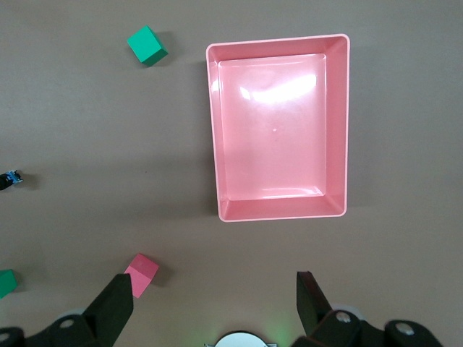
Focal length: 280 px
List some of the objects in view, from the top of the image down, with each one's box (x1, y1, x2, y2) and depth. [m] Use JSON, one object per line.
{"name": "green block", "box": [127, 25, 168, 67], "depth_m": 0.522}
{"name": "pink plastic bin", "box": [206, 34, 349, 222], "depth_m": 0.583}
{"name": "small black blue object", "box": [0, 171, 23, 190], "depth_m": 0.619}
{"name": "pink block", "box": [124, 254, 159, 298], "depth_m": 0.629}

